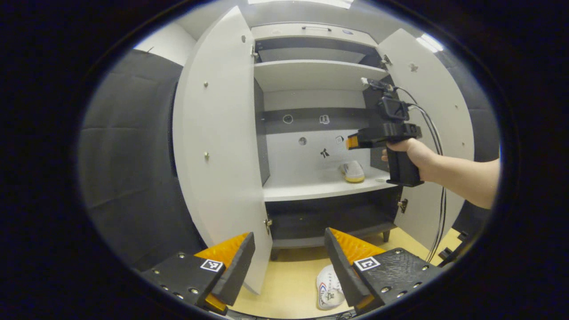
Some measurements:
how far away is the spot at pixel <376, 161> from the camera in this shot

Somewhere near 21.3 inches.

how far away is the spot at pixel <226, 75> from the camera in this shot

Somewhere near 7.5 inches.

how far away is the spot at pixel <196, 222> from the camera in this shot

Somewhere near 4.7 inches.

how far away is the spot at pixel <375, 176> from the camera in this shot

Somewhere near 17.4 inches.

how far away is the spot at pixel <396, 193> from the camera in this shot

Somewhere near 15.2 inches.

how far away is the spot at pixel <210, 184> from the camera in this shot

Somewhere near 6.1 inches.

